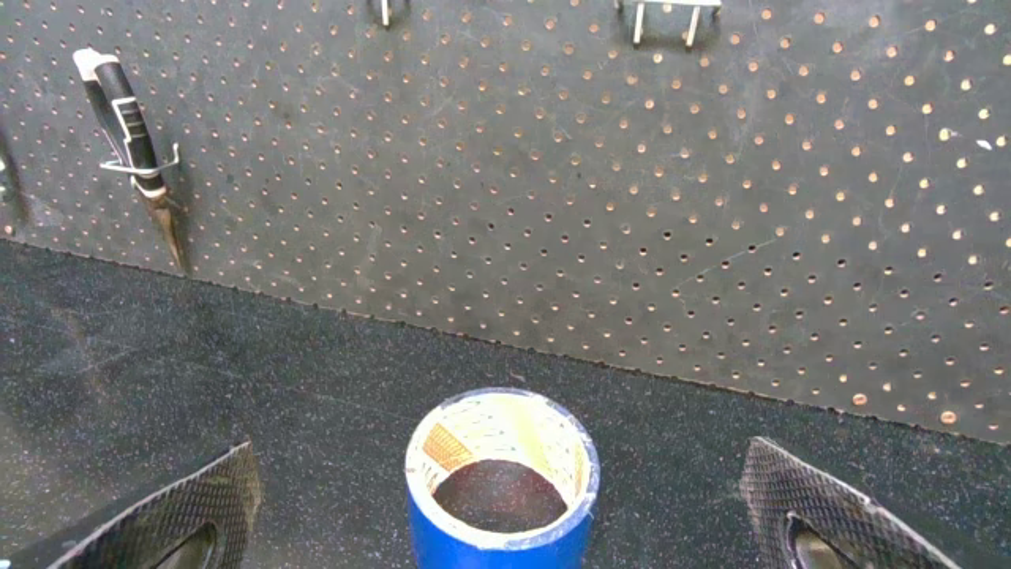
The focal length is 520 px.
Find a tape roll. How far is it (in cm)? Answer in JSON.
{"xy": [496, 424], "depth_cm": 28.5}
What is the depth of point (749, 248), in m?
0.318
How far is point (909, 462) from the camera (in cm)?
31.2
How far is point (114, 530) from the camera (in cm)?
6.5
